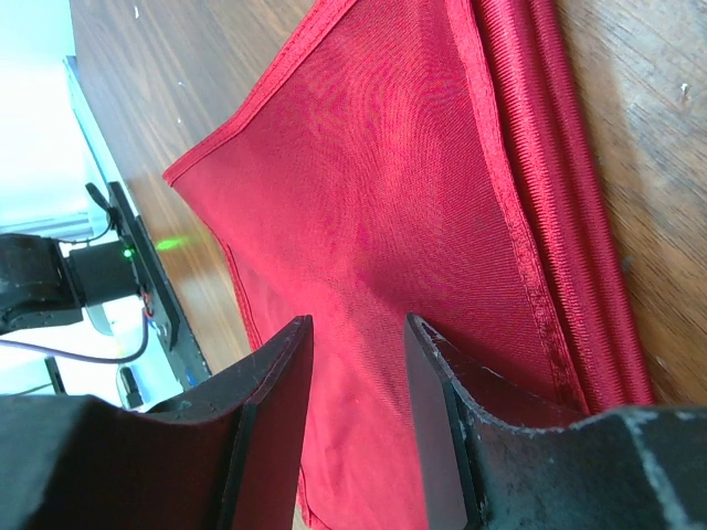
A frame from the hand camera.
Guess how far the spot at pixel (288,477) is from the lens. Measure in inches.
4.0 in
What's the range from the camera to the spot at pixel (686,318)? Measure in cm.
8.7 cm
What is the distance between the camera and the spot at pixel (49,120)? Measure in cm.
60.0 cm
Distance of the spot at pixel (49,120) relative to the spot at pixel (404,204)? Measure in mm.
673 mm
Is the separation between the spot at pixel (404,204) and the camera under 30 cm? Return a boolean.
true
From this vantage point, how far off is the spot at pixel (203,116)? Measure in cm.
25.4 cm
